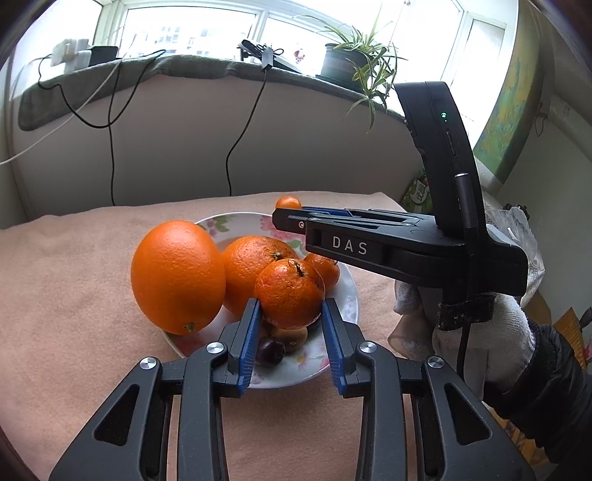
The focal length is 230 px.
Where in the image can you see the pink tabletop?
(74, 315)

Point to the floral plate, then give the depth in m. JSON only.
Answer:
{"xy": [348, 296], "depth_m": 0.204}

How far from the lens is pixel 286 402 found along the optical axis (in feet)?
0.471

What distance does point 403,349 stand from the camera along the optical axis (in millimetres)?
135

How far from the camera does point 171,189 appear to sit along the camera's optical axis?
389 millimetres

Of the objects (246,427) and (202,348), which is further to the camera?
(246,427)

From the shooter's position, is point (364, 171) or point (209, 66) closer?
point (209, 66)

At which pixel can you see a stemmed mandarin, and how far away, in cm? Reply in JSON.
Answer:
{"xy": [289, 294], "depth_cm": 11.1}

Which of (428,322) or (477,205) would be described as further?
(428,322)

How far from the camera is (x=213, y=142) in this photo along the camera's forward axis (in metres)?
0.370

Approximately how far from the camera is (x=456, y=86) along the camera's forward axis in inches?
48.78

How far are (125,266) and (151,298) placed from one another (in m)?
0.120

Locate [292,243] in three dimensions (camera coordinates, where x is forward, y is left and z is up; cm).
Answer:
(24.7, 0.0, 0.3)

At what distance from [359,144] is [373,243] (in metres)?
0.527

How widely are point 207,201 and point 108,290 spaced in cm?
18.1

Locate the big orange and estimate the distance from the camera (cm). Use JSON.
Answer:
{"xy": [178, 276], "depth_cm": 11.1}

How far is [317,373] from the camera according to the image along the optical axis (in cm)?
14.1

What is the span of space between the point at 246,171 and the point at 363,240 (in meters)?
0.397

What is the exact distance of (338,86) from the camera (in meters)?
0.402

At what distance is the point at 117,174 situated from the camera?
31.0 cm

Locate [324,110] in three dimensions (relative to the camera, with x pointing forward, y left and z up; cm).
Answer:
(42.6, -7.0, 29.3)
